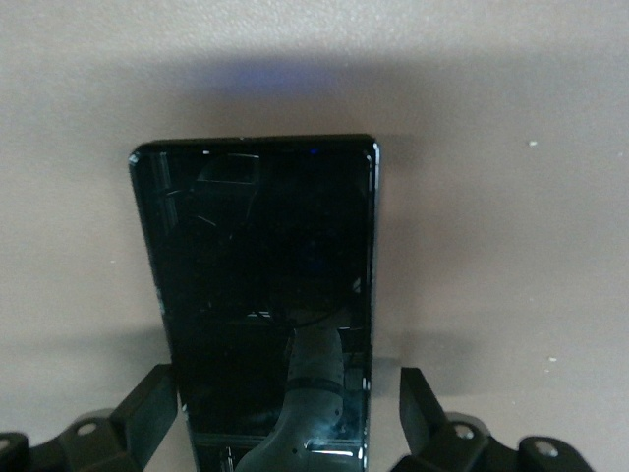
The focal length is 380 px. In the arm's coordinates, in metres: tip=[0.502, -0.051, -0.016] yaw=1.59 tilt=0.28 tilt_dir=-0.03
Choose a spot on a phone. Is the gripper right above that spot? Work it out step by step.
Phone: pixel (258, 225)
Where the gripper would land: (291, 376)
Error right in the image ≈ -0.004 m
Error up in the image ≈ 0.079 m
Image right, in the arm's axes = (cos(yaw), sin(yaw)) = (cos(1.59), sin(1.59)) = (-0.019, 1.000)
Image up, in the arm's axes = (-sin(yaw), cos(yaw)) = (-1.000, -0.019)
Move = error right × image right + error up × image up = -0.004 × (-0.019, 1.000) + 0.079 × (-1.000, -0.019) = (-0.079, -0.006) m
New position = tip + move = (0.502, -0.051) + (-0.079, -0.006) = (0.423, -0.057) m
Length of the move = √((-0.079)² + (-0.006)²) = 0.079 m
Lined up (within 0.02 m)? 0.079 ≥ 0.02, so no
